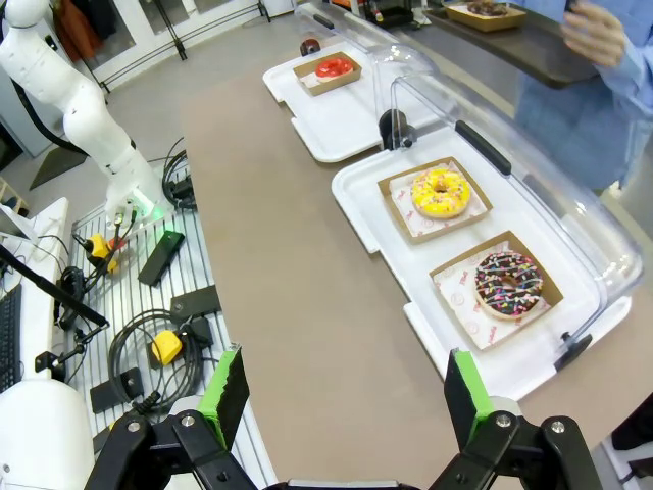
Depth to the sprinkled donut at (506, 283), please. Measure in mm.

434 millimetres

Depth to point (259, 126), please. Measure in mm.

805 millimetres

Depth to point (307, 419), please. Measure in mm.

440 millimetres

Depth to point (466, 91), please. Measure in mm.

449 millimetres

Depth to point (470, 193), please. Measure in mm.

545 millimetres

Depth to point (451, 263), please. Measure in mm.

480 millimetres

